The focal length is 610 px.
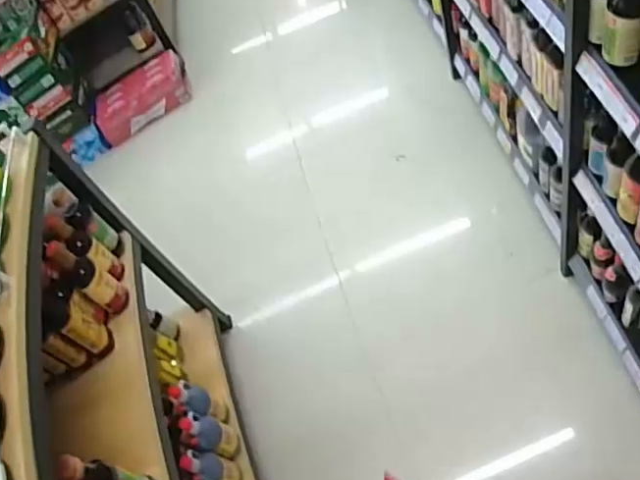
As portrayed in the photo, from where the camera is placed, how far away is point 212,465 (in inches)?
51.45

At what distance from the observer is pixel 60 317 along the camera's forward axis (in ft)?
3.682

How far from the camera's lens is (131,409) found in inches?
43.18

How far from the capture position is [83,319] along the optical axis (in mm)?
1099
